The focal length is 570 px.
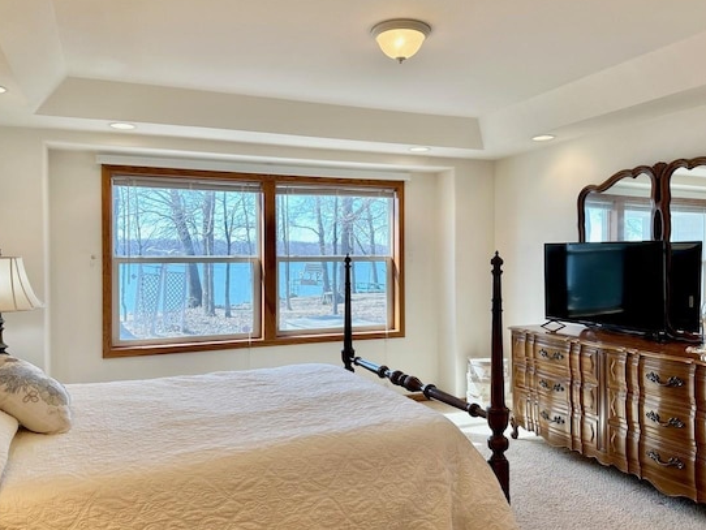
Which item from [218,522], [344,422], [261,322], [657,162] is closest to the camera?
[218,522]

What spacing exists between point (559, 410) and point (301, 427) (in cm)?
234

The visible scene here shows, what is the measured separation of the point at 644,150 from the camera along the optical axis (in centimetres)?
381

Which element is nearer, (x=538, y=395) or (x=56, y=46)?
(x=56, y=46)

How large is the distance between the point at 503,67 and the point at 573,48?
16.4 inches

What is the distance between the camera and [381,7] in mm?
2512

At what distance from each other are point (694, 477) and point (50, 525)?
2.97 metres

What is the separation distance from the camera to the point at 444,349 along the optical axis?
537 centimetres

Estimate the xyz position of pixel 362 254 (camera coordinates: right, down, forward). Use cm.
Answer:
(9, -9, 521)

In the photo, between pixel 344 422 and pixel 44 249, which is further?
pixel 44 249

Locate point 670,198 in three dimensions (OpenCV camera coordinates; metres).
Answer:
(2.00, -0.42, 3.59)

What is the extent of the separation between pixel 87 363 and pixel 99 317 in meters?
0.36

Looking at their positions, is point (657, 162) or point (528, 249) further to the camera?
point (528, 249)

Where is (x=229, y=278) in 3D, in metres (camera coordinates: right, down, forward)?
(-1.01, 0.11, 4.75)

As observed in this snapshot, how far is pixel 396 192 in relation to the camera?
527 cm

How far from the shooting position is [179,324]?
4592 millimetres

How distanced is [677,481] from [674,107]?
7.06 feet

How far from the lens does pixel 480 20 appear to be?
2658 millimetres

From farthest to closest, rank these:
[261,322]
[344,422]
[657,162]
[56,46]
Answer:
[261,322]
[657,162]
[56,46]
[344,422]

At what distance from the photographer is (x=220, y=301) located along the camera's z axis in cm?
473

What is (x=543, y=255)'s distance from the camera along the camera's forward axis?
455cm

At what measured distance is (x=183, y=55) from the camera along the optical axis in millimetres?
3100

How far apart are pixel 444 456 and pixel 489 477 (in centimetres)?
20
